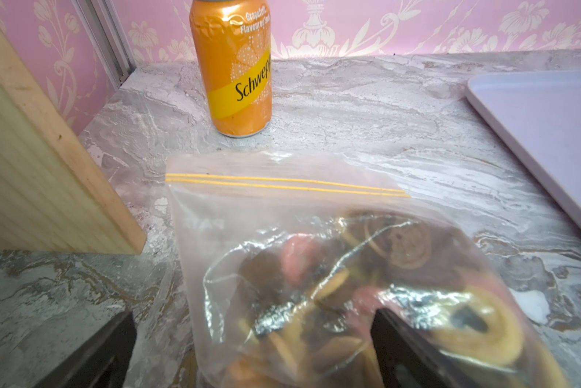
I need to move sideways to line up with the orange can at (233, 60), and the move is 1.6 cm to the left.
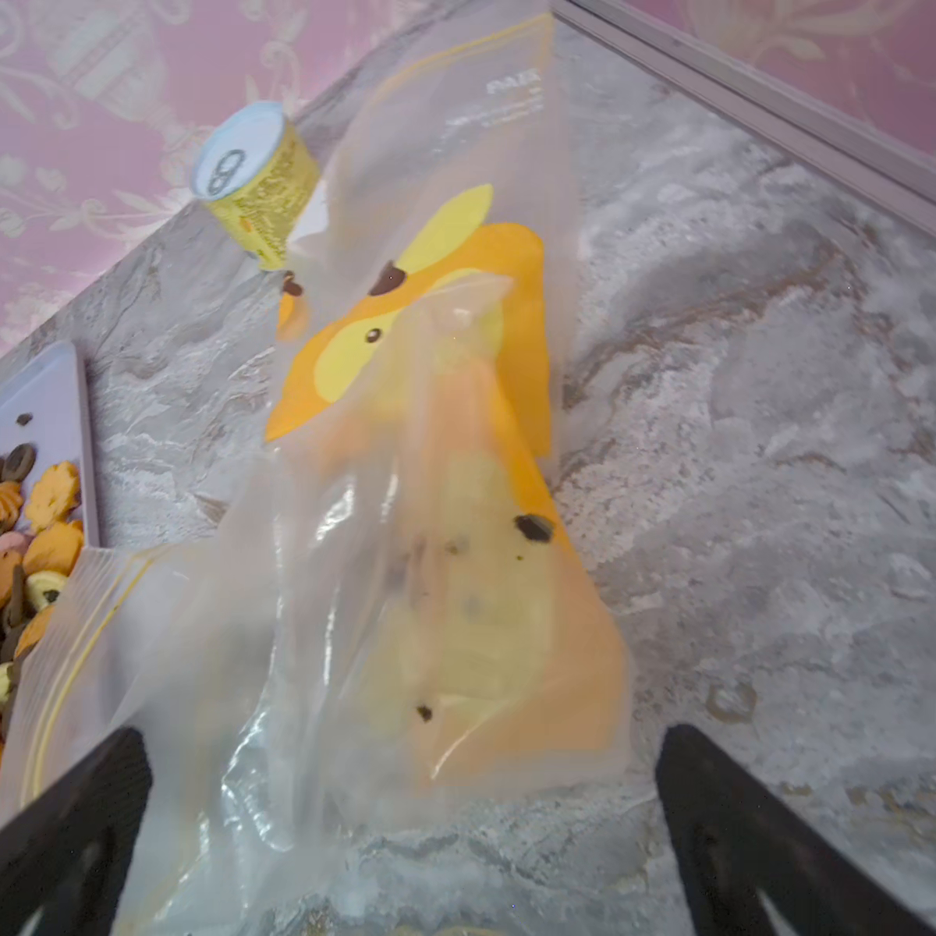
I need to move sideways to line up with the yellow tin at (257, 182), and the move is 8.5 cm to the left.
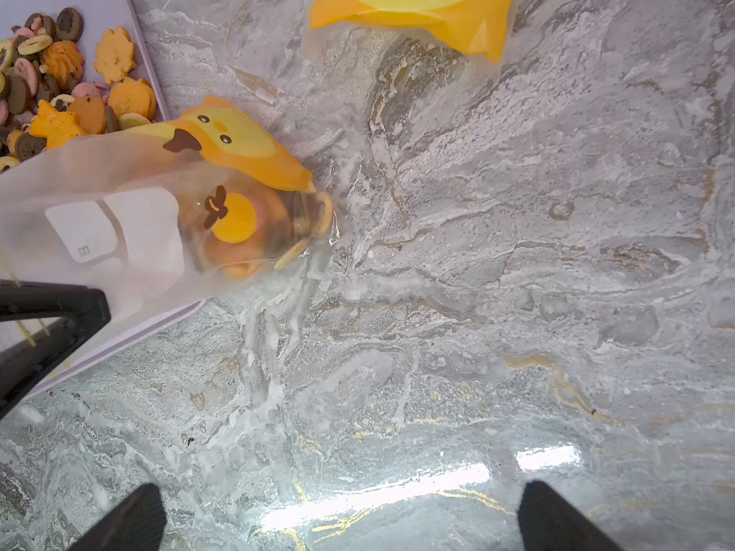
I need to move sideways to line up with the ziploc bag at (129, 224), and the move is 9.5 cm to the left.
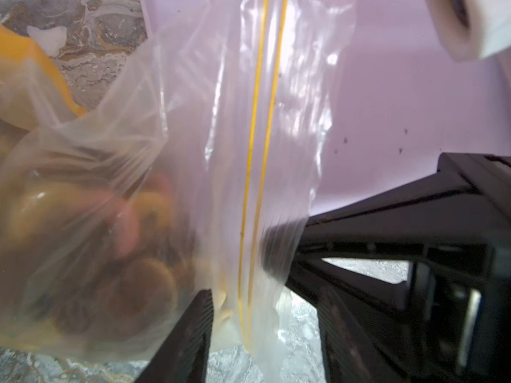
I need to move sideways to line up with the flat lavender tray at (394, 76), and the move is 9.7 cm to the right.
